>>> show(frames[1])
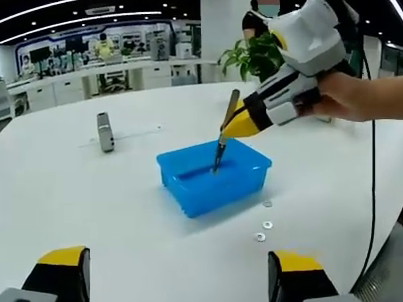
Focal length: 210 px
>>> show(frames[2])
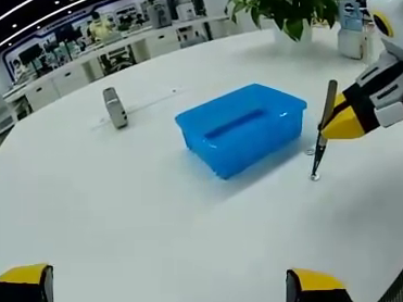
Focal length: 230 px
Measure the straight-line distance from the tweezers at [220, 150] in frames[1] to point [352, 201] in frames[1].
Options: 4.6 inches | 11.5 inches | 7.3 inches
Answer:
11.5 inches
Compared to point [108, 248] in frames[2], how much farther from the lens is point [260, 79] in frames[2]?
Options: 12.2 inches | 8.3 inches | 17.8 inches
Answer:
12.2 inches
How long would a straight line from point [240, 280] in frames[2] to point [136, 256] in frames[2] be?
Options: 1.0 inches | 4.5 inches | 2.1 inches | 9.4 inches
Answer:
4.5 inches
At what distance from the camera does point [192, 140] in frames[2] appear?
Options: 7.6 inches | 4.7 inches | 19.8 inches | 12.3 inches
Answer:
12.3 inches
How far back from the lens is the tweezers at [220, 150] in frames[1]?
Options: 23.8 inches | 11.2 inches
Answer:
11.2 inches
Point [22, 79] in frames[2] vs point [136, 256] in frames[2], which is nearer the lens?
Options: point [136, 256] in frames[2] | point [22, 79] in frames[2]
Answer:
point [136, 256] in frames[2]
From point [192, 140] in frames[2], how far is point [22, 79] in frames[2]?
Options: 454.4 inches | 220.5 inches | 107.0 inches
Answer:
220.5 inches
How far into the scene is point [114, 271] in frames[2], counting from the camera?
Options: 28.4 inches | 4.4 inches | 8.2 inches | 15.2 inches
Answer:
8.2 inches
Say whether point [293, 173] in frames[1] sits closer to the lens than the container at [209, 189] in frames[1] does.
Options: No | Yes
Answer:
No
